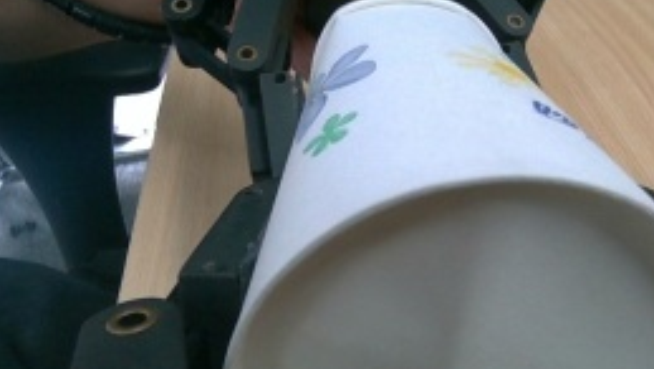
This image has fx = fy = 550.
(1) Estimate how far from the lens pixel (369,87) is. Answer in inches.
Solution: 3.3in
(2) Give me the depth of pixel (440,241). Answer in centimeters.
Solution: 6.3cm
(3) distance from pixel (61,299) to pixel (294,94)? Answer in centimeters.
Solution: 27.7cm
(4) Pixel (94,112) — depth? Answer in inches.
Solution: 18.1in
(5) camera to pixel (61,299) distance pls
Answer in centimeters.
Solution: 34.9cm
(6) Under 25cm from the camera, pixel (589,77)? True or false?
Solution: false
